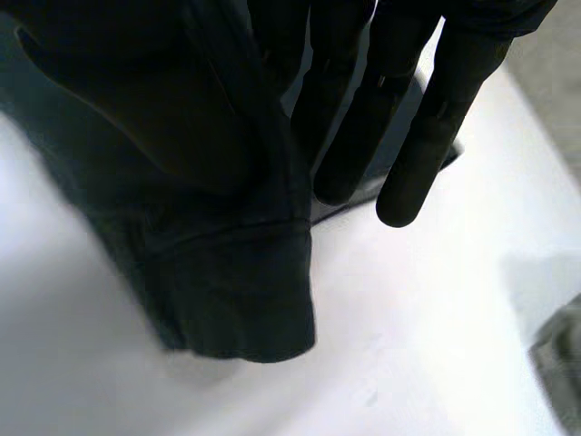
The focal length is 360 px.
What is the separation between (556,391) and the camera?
308mm

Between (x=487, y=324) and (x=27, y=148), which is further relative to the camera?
(x=487, y=324)

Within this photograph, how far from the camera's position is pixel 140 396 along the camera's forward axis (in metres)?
0.158

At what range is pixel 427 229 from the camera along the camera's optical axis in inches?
12.34

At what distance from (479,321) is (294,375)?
0.627 ft

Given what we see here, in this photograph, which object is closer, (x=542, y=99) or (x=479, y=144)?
(x=479, y=144)

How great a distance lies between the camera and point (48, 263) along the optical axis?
0.158 m

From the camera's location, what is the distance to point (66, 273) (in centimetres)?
16.0

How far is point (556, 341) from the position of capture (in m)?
0.316

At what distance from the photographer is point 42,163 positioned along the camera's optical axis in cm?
17.0

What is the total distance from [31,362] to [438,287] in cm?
27.2

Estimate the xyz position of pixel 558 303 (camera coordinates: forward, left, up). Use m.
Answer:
(0.386, -0.296, -0.097)

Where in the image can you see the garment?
(237, 282)

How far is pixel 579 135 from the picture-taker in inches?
22.79

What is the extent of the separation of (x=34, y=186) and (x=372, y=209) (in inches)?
8.76

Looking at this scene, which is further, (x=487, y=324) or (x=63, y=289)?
(x=487, y=324)

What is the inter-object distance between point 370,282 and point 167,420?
0.155 metres

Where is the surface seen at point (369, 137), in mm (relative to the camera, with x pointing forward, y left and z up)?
(128, -29, 28)
